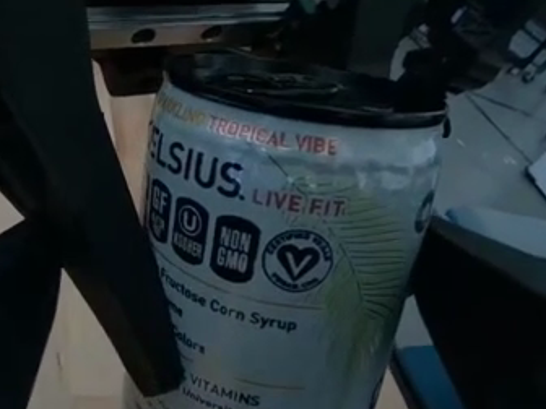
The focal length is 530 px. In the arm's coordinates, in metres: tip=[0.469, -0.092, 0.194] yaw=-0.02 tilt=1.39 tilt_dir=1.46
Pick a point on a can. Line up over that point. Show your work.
Can: at (285, 257)
Where the gripper would land: (247, 241)
Gap right in the image ≈ -0.004 m
Gap up in the image ≈ -0.021 m
Image right, in the arm's axes = (cos(yaw), sin(yaw)) = (cos(-0.02), sin(-0.02)) = (1.000, -0.020)
Image up, in the arm's axes = (-sin(yaw), cos(yaw)) = (0.020, 1.000)
Move = gap right × image right + gap up × image up = -0.004 × (1.000, -0.020) + (-0.021) × (0.020, 1.000) = (-0.004, -0.021) m
Goal = tip + move = (0.469, -0.092) + (-0.004, -0.021) = (0.465, -0.113) m
Length of the move = √((-0.004)² + (-0.021)²) = 0.021 m
Lined up before the move (within 0.02 m)? 0.021 ≥ 0.02, so no
